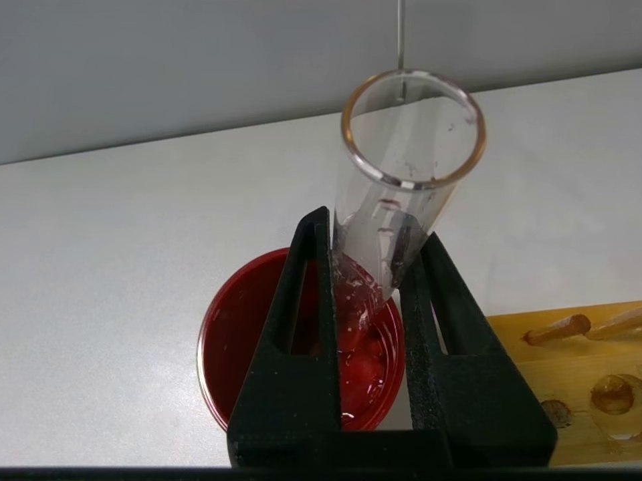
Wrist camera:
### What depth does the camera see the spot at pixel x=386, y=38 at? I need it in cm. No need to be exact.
Around 26cm.

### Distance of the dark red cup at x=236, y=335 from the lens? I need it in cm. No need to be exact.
19cm, roughly.

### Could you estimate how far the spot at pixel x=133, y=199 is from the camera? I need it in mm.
I'd estimate 320mm.

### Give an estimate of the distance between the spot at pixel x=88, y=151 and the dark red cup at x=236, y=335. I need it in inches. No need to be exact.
Roughly 9in in a straight line.

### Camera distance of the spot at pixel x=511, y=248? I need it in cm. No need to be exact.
The spot at pixel x=511, y=248 sits about 26cm away.

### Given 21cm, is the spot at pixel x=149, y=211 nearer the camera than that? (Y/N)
N

